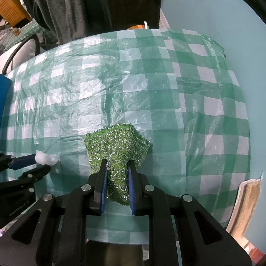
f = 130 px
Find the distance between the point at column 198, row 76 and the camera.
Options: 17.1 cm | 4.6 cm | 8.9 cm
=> 17.1 cm
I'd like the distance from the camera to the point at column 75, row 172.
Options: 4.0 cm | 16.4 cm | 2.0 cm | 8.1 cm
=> 16.4 cm
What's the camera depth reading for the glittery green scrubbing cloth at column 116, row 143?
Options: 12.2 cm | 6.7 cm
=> 12.2 cm
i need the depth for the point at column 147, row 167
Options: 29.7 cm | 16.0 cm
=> 16.0 cm
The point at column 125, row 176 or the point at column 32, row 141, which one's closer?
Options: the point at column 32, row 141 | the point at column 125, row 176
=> the point at column 125, row 176
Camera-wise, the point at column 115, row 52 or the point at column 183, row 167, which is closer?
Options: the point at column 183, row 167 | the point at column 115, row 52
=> the point at column 183, row 167
